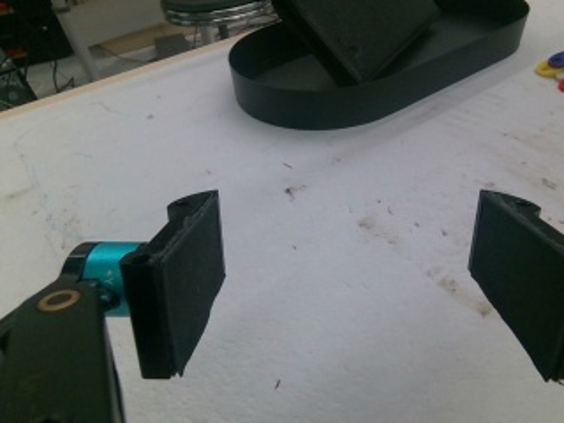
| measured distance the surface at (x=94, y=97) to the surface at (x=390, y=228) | 11.9 inches. |
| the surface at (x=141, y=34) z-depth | 89.0 inches. |
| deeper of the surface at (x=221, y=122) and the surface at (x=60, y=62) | The surface at (x=60, y=62). |
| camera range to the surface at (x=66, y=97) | 15.9 inches. |
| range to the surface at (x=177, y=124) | 12.0 inches. |
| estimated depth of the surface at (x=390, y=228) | 7.6 inches. |
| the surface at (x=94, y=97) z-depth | 14.2 inches. |
